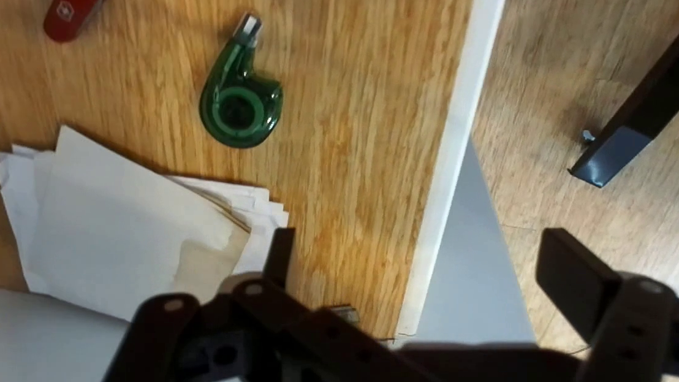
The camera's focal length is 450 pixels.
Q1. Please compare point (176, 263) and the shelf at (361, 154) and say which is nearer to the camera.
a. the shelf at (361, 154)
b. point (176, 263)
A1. a

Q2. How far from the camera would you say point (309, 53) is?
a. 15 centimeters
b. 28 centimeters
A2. b

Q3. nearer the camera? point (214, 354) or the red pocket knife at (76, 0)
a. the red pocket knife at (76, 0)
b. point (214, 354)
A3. b

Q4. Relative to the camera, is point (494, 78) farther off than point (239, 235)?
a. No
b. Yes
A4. b

